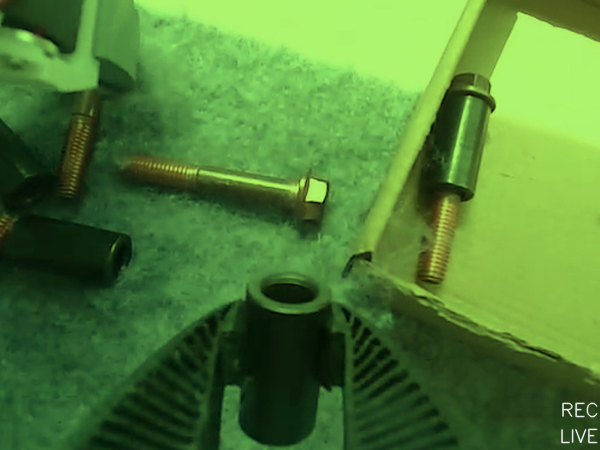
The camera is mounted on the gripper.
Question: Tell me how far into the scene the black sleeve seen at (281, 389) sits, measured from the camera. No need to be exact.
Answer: 119 mm.

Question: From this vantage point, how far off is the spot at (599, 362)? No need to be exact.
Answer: 180 mm.

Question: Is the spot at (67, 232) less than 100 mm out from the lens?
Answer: No.

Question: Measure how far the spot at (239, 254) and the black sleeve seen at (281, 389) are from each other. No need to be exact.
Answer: 74 mm.

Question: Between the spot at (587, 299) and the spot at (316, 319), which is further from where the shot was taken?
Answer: The spot at (587, 299).

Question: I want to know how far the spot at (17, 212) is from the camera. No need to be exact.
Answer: 186 mm.

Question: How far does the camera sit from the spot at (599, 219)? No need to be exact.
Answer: 192 mm.

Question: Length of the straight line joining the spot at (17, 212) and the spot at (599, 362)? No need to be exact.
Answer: 205 mm.

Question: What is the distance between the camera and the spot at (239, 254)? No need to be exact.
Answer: 186 mm.

